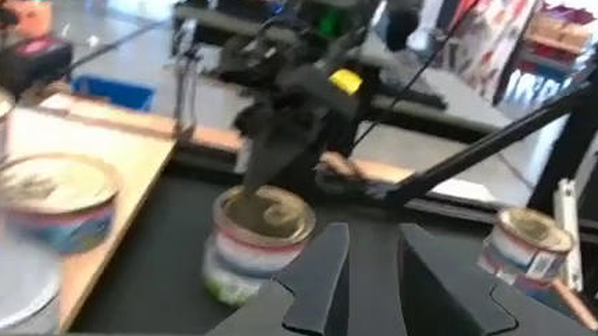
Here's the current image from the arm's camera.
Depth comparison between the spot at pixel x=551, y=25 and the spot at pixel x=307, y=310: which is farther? the spot at pixel x=551, y=25
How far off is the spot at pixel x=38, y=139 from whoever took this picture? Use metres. 0.497 metres
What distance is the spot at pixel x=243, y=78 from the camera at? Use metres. 0.424 metres
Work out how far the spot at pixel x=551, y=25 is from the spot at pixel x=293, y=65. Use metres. 4.915 metres
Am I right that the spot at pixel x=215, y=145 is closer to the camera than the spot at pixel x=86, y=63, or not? yes
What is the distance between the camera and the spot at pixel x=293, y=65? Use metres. 0.419 metres
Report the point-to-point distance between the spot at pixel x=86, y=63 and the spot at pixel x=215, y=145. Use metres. 3.156 metres
